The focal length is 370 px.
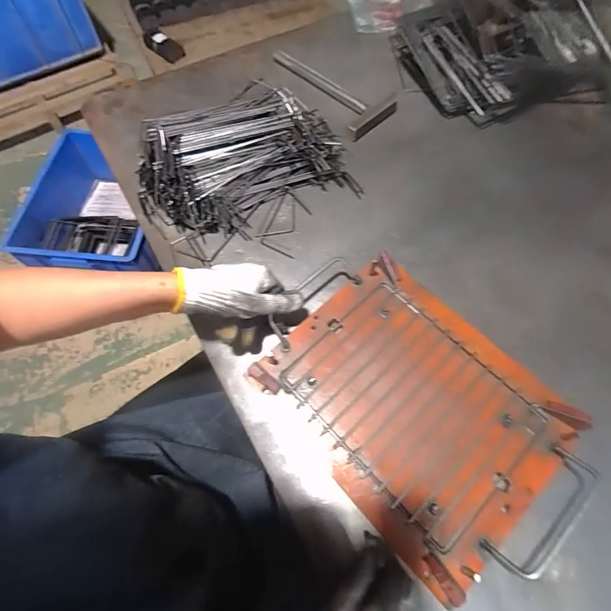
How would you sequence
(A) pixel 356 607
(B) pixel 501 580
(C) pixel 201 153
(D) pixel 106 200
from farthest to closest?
(D) pixel 106 200
(C) pixel 201 153
(B) pixel 501 580
(A) pixel 356 607

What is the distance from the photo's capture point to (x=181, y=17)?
175.9cm

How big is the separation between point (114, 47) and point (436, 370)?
2303 millimetres

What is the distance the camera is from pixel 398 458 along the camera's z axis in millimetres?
405

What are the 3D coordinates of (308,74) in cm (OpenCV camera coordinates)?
(0.6, -43.1, 69.8)

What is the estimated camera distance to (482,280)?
50.0cm

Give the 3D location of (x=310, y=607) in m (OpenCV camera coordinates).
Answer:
(0.005, 0.335, 0.415)

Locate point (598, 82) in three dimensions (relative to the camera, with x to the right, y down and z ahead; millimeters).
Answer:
(523, -398, 669)

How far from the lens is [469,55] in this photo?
620mm

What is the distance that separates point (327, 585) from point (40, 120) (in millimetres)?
2032

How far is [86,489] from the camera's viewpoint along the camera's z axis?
277mm

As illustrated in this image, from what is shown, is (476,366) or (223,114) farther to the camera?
(223,114)

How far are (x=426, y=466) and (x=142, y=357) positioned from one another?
3.355 feet

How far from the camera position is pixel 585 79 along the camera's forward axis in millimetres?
664

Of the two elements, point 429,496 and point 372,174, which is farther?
point 372,174

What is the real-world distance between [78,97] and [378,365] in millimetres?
1932

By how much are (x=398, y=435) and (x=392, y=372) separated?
2.77 inches

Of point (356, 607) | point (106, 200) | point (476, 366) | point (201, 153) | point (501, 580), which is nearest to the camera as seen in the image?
point (356, 607)

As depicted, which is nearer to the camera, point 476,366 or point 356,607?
point 356,607

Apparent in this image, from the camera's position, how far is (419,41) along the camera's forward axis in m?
0.66

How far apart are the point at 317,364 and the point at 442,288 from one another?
195 millimetres

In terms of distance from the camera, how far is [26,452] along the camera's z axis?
27.1 centimetres

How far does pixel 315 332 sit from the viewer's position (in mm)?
469
